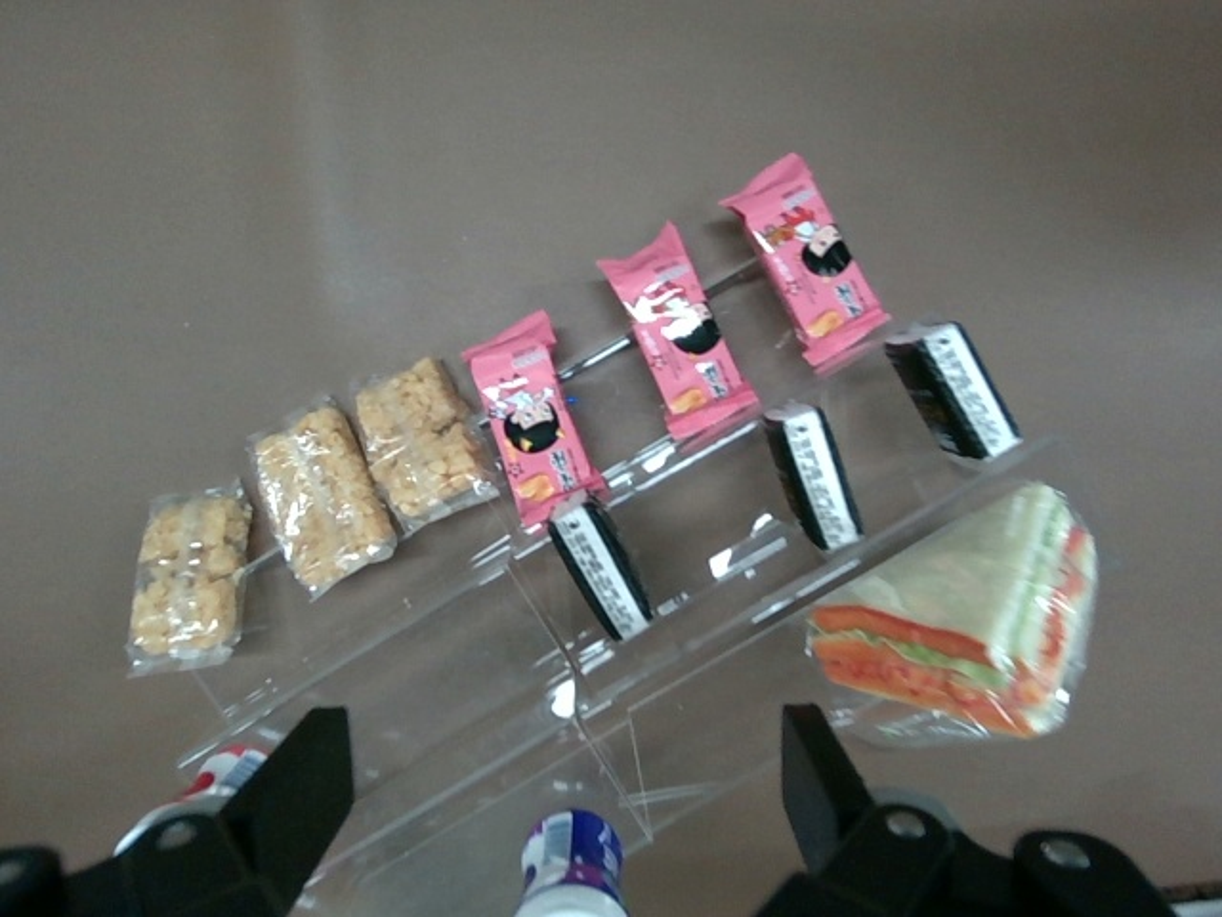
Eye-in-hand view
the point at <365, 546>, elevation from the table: 5.5 cm
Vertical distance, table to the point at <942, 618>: 22.7 cm
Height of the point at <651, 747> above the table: 0.0 cm
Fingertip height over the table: 36.5 cm
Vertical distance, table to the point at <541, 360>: 6.5 cm
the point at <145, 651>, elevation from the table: 5.5 cm
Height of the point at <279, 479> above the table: 2.6 cm
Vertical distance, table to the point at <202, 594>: 5.1 cm
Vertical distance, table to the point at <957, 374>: 14.1 cm
